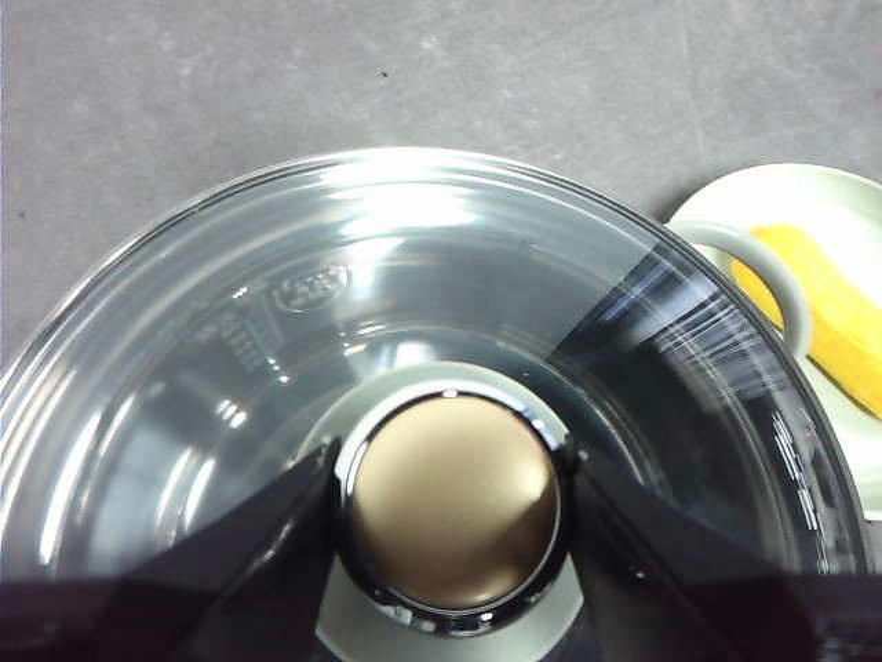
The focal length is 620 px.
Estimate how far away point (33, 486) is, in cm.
17.2
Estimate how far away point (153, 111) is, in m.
0.39
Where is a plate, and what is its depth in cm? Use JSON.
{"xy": [831, 203], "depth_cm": 38.6}
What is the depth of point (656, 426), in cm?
20.7
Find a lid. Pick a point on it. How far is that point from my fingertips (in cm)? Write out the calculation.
Where the fingertips would meet: at (450, 458), depth: about 13.3 cm
Lid: at (179, 379), depth: about 19.3 cm
Ahead = object depth - fingertip depth = 19.3 - 13.3 = 6.0 cm
Right of the fingertips: about -8.3 cm
Down from the fingertips: about -1.2 cm
Distance = sqrt(ahead^2 + right^2 + down^2) = sqrt(6.0^2 + (-8.3)^2 + (-1.2)^2) = 10.3 cm
